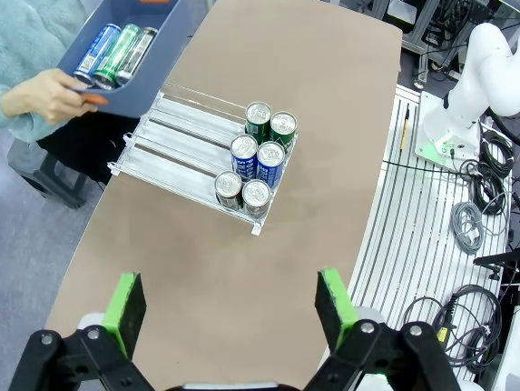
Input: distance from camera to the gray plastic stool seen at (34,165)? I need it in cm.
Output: roughly 132.1 cm
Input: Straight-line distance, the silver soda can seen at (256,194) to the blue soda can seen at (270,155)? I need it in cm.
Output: roughly 7.6 cm
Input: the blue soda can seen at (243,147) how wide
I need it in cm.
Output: roughly 4.5 cm
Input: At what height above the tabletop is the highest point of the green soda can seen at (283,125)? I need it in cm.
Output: roughly 14.6 cm
